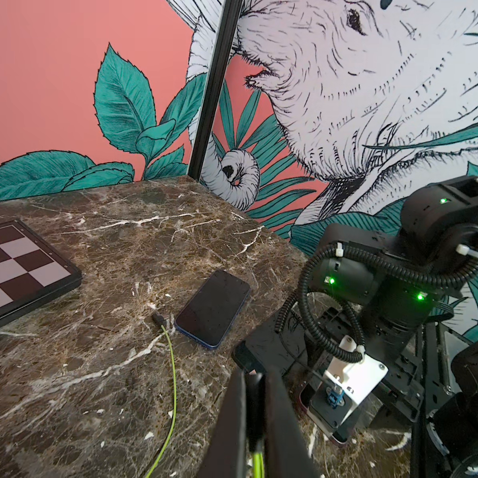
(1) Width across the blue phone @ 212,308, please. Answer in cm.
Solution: around 7.3 cm
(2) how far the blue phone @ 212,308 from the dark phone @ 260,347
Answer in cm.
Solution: around 9.2 cm
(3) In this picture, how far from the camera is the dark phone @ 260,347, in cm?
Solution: around 39.2 cm
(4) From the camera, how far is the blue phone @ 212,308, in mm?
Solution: around 419 mm
